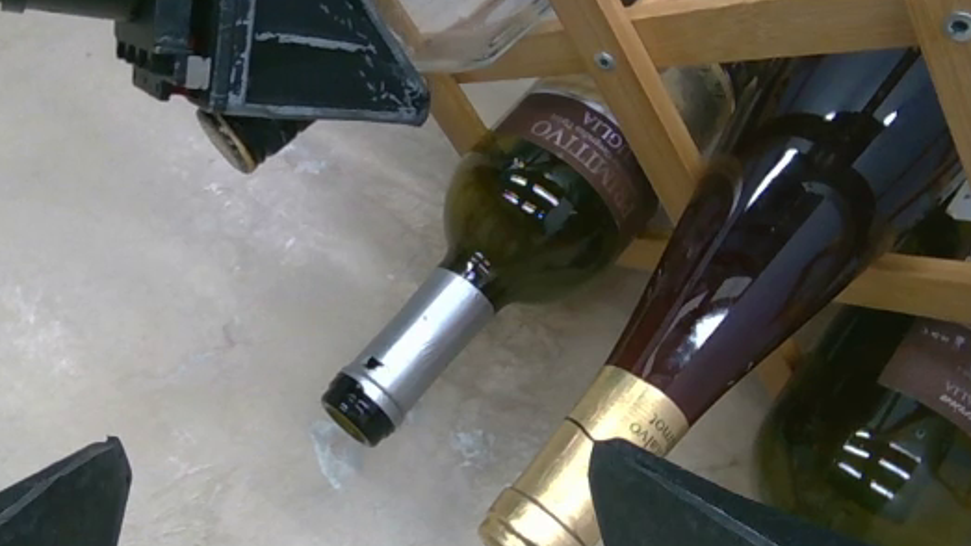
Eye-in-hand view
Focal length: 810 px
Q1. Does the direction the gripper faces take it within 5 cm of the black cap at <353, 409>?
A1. no

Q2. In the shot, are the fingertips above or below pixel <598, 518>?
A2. above

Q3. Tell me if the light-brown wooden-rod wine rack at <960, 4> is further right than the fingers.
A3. yes

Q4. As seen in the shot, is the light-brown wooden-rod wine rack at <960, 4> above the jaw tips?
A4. yes

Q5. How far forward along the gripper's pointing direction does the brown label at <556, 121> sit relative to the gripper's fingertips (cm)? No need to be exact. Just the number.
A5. 18

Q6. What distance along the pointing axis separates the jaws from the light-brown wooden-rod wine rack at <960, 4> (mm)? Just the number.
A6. 83

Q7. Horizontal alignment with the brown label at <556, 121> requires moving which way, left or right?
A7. right

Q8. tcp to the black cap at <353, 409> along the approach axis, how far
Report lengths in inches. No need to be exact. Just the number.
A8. 4

